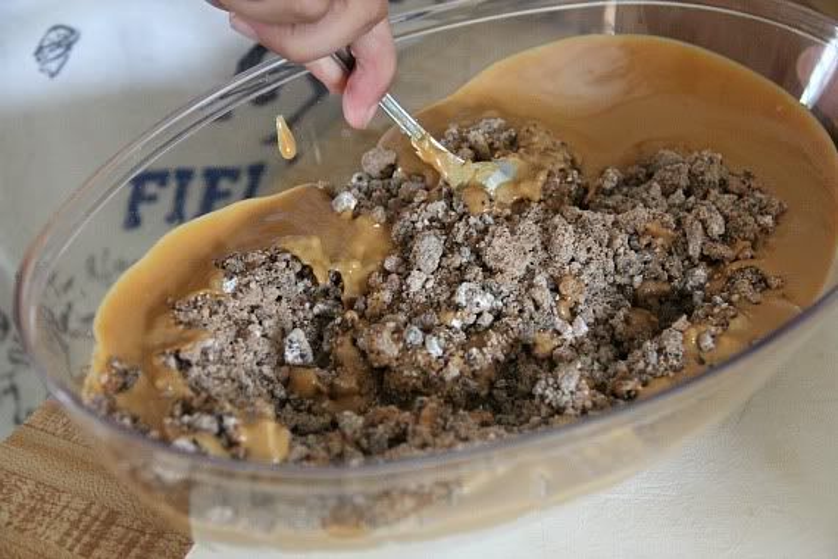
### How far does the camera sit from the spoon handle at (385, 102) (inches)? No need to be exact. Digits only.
27

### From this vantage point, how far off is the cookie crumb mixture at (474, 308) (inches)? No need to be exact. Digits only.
24

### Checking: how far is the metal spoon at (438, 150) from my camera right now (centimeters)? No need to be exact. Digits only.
67

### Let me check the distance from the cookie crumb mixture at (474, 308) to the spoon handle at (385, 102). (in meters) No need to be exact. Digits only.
0.13

